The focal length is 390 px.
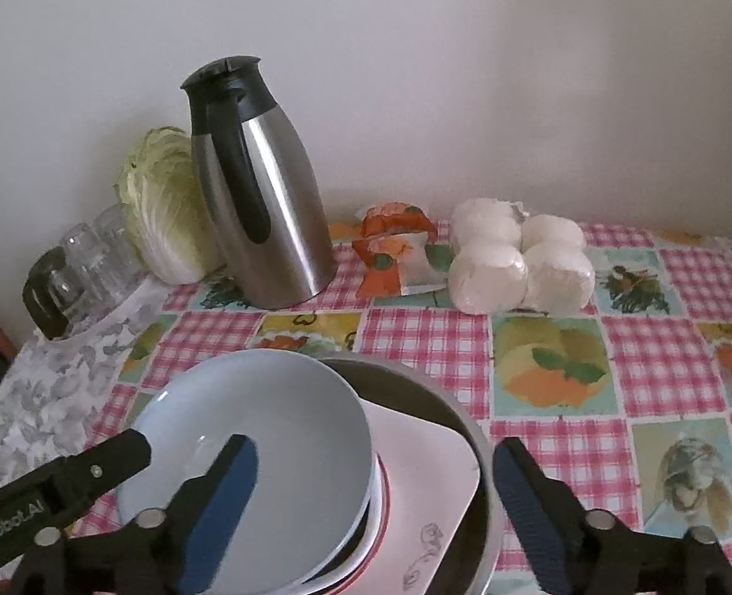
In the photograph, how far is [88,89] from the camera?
47.0cm

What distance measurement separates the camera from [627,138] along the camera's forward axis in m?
0.41

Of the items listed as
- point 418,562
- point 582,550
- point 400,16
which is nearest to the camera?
point 582,550

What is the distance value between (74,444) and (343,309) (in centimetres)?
35.9

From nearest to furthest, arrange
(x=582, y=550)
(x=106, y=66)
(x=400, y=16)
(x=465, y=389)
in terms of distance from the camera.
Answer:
(x=582, y=550), (x=465, y=389), (x=400, y=16), (x=106, y=66)

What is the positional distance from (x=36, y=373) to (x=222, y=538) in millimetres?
607

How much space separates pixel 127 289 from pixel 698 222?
0.89m

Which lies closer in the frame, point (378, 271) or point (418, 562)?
point (418, 562)

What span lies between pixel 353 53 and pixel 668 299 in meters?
0.48

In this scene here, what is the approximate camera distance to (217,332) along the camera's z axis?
0.43 m

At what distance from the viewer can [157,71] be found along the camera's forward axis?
45.2 centimetres

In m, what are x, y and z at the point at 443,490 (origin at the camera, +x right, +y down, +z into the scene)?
(0.047, 0.114, 0.208)

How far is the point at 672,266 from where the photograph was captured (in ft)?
1.26

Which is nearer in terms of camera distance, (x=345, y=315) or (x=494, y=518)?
(x=494, y=518)

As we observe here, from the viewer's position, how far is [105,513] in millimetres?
268

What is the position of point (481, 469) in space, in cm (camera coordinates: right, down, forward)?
(6.9, 10.1, 20.9)

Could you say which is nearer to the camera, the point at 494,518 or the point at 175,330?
the point at 494,518

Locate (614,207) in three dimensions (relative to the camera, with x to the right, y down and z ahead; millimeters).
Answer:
(360, -140, 477)

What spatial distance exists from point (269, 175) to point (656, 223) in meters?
0.55

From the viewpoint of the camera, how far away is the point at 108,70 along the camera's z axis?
0.45 metres

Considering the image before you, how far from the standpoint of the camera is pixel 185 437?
16.4 cm

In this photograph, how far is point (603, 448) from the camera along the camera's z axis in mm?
253

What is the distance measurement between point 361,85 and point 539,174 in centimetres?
26.3
